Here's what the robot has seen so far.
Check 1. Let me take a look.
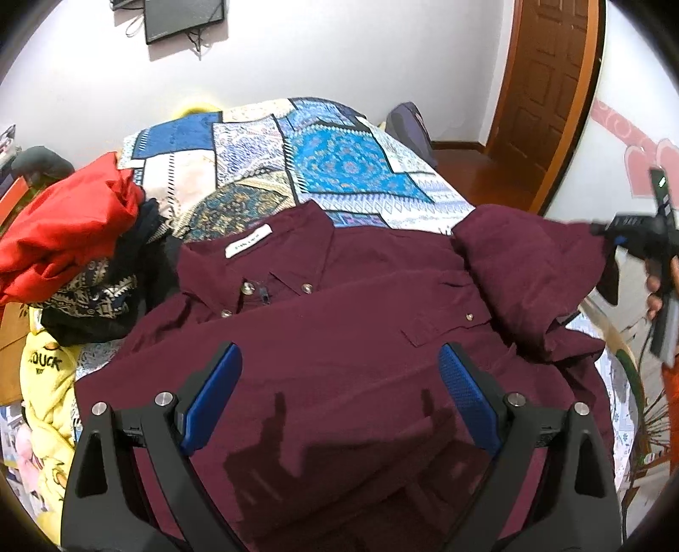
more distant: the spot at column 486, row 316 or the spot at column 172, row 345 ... The spot at column 486, row 316
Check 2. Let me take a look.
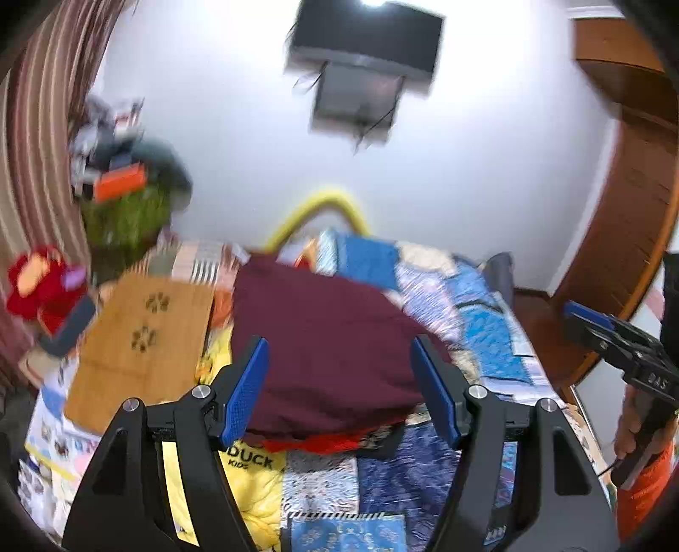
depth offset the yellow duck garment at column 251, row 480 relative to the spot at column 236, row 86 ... -716 mm
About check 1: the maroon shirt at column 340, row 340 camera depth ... 203 mm
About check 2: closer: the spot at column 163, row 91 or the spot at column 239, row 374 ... The spot at column 239, row 374
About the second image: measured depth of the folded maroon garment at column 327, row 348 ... 267 mm
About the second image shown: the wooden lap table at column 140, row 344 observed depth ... 430 mm
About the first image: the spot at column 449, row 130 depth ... 1541 mm
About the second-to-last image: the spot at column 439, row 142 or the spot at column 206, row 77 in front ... The spot at column 206, row 77
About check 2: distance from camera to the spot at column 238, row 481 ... 241 mm
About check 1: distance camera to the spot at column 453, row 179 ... 1387 mm
